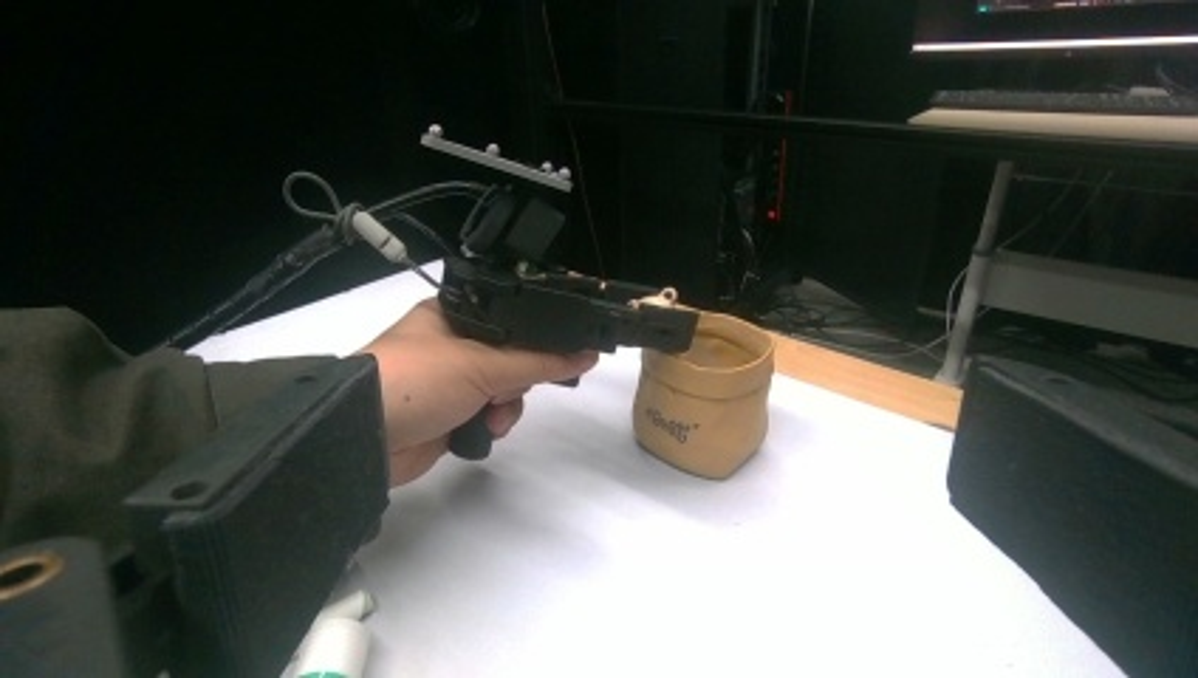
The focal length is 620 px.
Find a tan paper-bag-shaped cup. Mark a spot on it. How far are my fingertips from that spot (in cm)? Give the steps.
Where the fingertips would meet: pixel (648, 374), depth ≈ 11.2 cm
Tan paper-bag-shaped cup: pixel (702, 405), depth ≈ 34.5 cm
Ahead = object depth − fingertip depth = 34.5 − 11.2 = 23.3 cm
Right of the fingertips ≈ 4.9 cm
Down from the fingertips ≈ 3.1 cm
Distance = √(ahead² + right² + down²) = √(23.3² + 4.9² + 3.1²) = 24.0 cm
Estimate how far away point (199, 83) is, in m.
1.027
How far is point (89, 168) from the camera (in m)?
0.942
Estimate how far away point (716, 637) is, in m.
0.273
